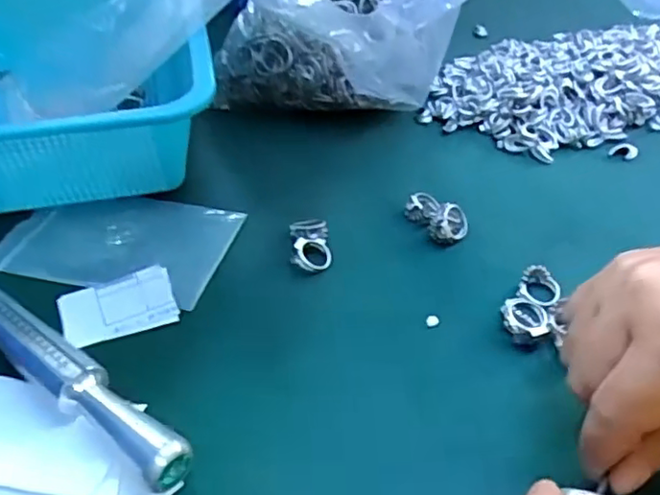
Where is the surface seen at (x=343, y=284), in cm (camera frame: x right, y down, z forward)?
(0.8, 2.0, 33.9)

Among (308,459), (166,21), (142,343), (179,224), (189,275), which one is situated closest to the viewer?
(308,459)

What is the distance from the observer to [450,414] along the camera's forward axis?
0.925ft

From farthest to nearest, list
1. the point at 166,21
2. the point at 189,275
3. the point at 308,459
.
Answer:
the point at 166,21 > the point at 189,275 > the point at 308,459

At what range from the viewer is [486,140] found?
0.43 m

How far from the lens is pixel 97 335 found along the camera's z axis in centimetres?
30.9

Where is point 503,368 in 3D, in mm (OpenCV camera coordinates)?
(84, 59, 296)

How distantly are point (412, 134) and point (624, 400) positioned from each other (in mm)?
275

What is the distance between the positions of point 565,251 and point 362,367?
150mm

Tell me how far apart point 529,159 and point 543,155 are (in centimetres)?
1.1

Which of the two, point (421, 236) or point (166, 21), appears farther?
point (166, 21)

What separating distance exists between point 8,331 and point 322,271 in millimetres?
156

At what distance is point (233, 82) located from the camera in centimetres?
45.6

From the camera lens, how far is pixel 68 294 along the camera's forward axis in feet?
1.06

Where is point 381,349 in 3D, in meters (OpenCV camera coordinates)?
(0.026, 0.051, 0.309)

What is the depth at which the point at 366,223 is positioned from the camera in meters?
0.38

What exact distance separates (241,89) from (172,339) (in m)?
0.22

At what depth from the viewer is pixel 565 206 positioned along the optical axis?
0.40 m

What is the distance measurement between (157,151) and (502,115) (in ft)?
0.79

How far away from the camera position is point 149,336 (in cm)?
31.1

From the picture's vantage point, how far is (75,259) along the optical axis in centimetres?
35.3

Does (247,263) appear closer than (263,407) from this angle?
No
